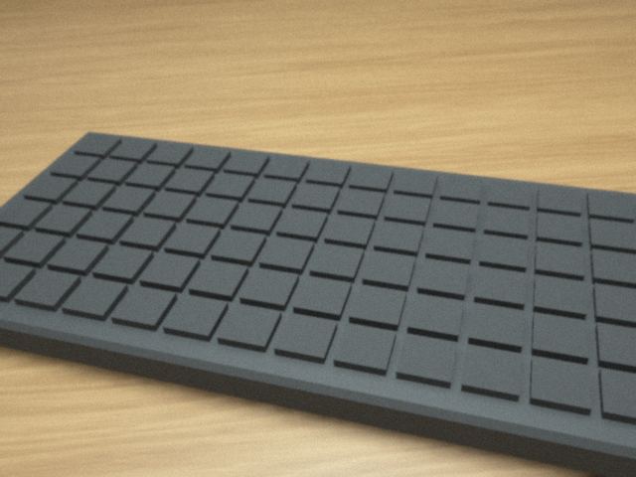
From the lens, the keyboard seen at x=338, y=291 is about twenty-two centimetres away.
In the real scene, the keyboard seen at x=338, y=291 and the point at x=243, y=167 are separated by nine centimetres, point to point.
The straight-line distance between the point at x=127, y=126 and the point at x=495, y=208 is twenty-one centimetres.
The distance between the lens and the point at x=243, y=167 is twenty-eight centimetres.
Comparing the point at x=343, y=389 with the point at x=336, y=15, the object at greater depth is the point at x=336, y=15.
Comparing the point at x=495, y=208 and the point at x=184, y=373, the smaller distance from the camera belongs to the point at x=184, y=373.
